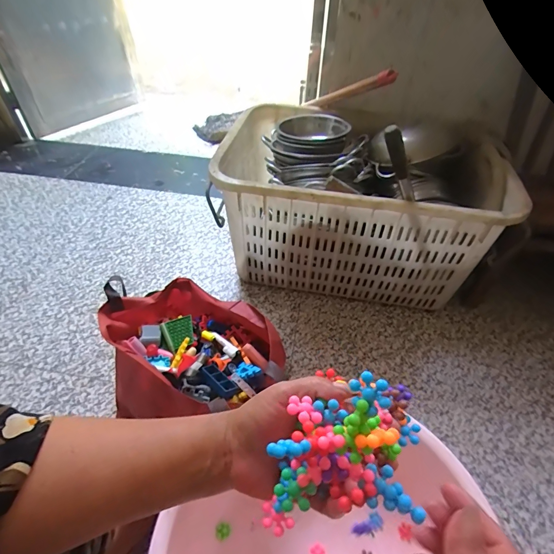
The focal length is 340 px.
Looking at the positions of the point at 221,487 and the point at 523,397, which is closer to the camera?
the point at 221,487

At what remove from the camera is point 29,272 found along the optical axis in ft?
3.56

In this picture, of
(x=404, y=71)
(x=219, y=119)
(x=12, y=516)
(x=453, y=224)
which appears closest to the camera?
(x=12, y=516)

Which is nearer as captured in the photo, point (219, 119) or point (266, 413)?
point (266, 413)

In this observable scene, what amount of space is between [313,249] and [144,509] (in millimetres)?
678

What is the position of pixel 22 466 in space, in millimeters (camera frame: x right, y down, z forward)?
(-170, 126, 230)

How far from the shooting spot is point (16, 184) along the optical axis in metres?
1.49

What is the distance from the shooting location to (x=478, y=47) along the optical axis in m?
0.94

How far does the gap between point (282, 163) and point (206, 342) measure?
0.56 meters

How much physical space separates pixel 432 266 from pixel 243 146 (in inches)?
24.39

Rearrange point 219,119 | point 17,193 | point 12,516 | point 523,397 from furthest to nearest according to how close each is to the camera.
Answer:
point 219,119 → point 17,193 → point 523,397 → point 12,516

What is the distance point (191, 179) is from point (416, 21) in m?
0.95

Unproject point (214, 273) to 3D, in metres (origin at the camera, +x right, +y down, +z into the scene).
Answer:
(-0.198, -0.012, 1.098)

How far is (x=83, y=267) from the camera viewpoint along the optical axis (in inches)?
43.55

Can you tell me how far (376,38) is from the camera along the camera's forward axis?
0.94 meters

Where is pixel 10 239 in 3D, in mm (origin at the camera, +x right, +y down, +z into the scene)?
(-934, -132, 1210)

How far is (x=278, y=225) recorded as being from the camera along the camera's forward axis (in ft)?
2.71

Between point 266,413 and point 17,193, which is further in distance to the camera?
point 17,193

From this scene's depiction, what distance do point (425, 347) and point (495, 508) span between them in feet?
1.18

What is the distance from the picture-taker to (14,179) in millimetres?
1529

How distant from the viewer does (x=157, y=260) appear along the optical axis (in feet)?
3.69

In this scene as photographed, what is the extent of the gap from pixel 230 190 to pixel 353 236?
301 millimetres

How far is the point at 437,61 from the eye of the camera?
979 mm
